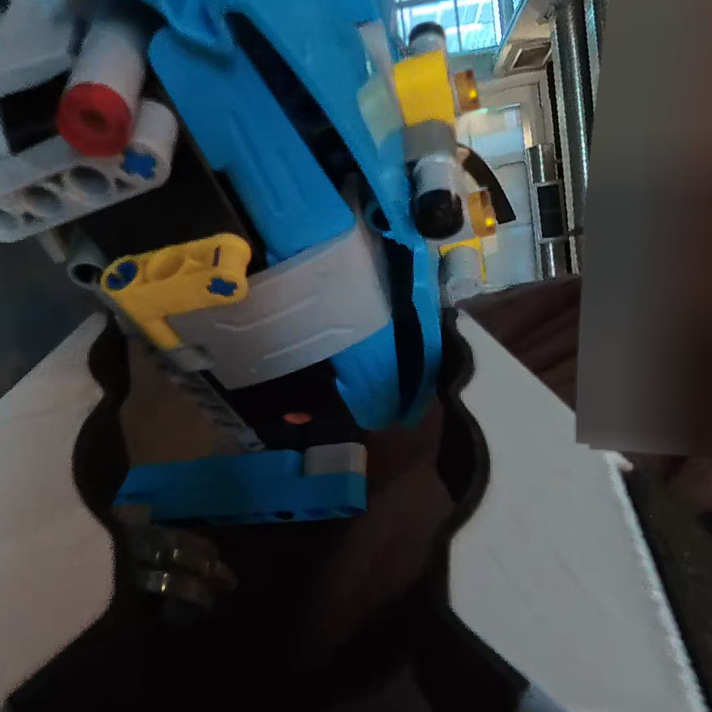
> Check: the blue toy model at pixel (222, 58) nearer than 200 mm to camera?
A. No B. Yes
B
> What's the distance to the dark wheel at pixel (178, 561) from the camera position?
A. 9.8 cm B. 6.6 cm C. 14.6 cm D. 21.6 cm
C
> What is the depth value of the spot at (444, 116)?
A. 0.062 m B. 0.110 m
B
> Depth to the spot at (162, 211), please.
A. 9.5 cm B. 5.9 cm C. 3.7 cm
A
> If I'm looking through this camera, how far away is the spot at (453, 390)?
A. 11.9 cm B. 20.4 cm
A
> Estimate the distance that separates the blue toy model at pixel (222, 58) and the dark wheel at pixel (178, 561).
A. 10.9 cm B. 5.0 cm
A
